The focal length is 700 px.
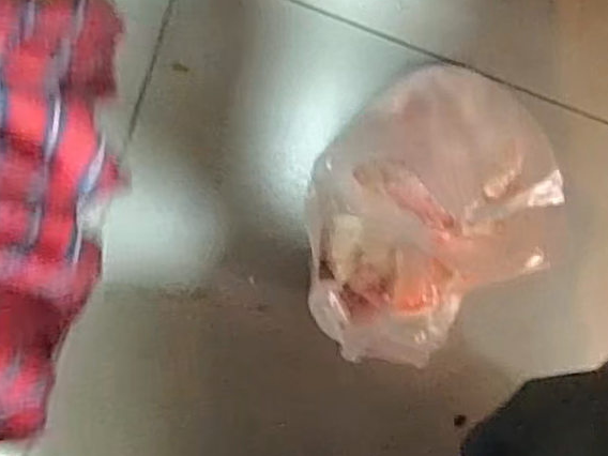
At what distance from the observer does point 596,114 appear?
0.555 metres

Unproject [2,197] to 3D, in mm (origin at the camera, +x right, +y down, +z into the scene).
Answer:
(-78, -8, 203)

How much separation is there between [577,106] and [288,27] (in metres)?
0.246

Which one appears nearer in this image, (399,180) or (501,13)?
(399,180)

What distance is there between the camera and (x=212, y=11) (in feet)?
1.834

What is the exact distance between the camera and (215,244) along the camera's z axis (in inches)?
23.75

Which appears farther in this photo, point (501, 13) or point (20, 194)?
point (501, 13)

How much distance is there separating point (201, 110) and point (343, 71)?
4.62 inches

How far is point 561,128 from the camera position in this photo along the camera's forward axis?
1.830 feet

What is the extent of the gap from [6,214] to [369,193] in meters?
0.303

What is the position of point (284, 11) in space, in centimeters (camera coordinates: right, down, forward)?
(-1.4, -17.2, 56.2)

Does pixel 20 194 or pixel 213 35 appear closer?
pixel 20 194

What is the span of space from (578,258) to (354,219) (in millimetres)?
221

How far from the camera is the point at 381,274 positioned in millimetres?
518

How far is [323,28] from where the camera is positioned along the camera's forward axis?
0.566 m

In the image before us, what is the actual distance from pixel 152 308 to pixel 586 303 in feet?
1.212

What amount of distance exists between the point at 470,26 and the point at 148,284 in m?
0.337

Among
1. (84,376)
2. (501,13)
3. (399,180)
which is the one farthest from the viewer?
(84,376)

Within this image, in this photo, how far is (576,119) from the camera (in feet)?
1.831

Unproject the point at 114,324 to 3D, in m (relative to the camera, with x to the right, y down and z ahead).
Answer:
(-0.150, 0.078, 0.606)

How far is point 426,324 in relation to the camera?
1.640 ft

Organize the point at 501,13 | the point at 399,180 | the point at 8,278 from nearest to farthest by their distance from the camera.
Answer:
the point at 8,278 < the point at 399,180 < the point at 501,13

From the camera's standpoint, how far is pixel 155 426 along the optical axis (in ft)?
2.055
